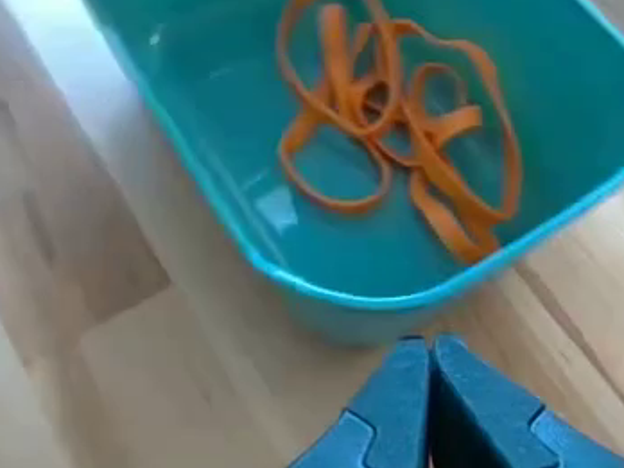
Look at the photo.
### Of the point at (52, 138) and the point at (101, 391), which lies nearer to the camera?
the point at (101, 391)

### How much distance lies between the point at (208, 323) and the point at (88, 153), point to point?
6.9cm

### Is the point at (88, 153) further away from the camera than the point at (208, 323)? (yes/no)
yes

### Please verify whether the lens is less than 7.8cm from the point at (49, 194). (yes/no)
no

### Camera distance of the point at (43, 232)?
17.8cm

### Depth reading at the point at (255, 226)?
17.8cm

